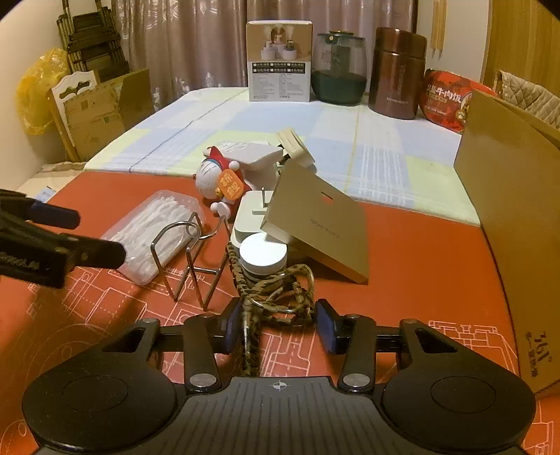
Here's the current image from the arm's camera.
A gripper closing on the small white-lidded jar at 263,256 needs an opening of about 32 millimeters.
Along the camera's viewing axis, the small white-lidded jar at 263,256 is 159 millimeters out.
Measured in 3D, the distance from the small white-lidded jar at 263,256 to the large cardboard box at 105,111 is 1147 millimeters.
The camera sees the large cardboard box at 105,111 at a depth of 837 millimeters.
